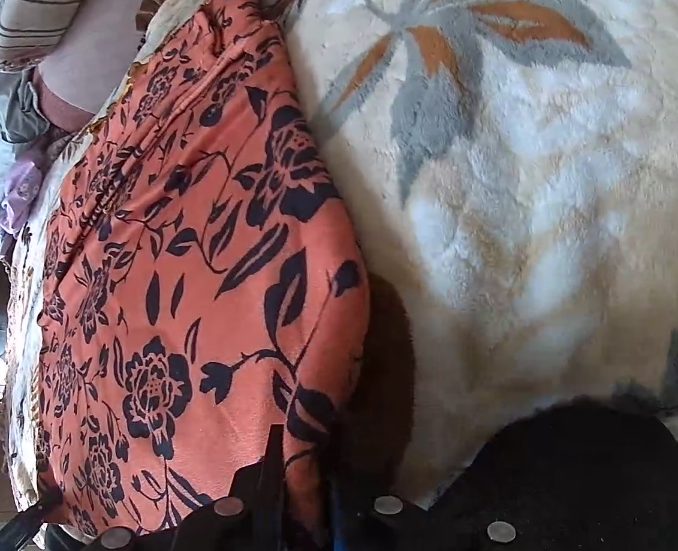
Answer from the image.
Along the camera's viewing axis, point [479, 54] is 0.115 m out.
Between point [163, 517] and the lilac cloth near [20, 195], the one lying at greater depth is the lilac cloth near [20, 195].
From the viewpoint of this photo, point [451, 505] is 0.094 m away.
